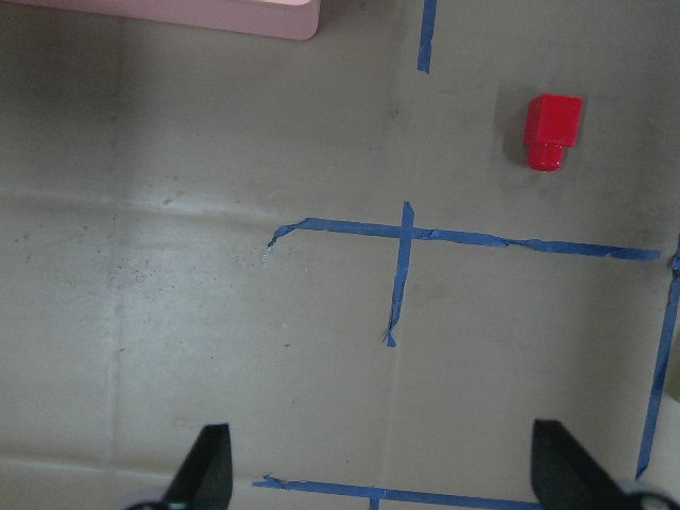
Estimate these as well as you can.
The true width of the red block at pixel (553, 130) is 4.2 cm.
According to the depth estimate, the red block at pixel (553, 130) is 38.4 cm from the camera.
